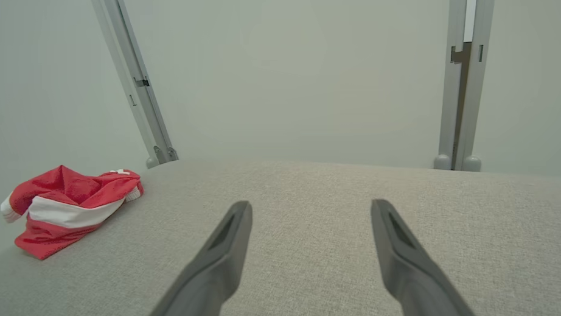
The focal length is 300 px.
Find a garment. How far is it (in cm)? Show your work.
Position in the image: (69, 200)
Opposite edges: (54, 168), (89, 232)
Apparent span = sqrt((89 - 54)^2 + (232 - 168)^2) = 73 px
Physical span: about 10.2 cm
Depth = focal length * physical span / apparent span = 300 * 10.2 / 73 = 41.9 cm
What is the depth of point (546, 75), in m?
0.619
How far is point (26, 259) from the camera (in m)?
0.394
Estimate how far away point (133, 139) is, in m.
1.005
